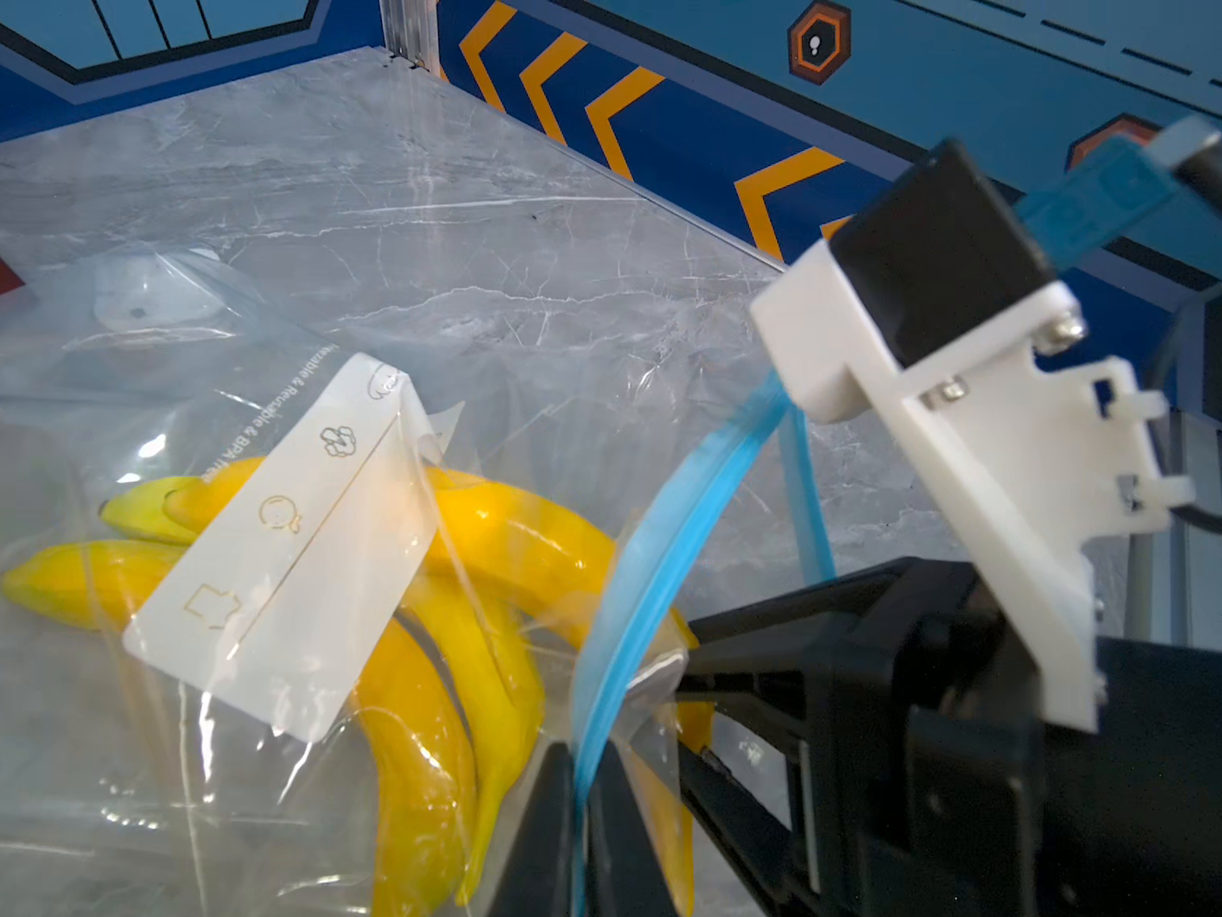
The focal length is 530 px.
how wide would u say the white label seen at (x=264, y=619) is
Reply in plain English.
5.6 centimeters or so.
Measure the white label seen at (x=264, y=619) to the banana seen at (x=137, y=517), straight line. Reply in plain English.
That's roughly 9.3 centimeters.
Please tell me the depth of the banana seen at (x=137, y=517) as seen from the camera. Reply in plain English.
Maybe 19.8 centimeters.
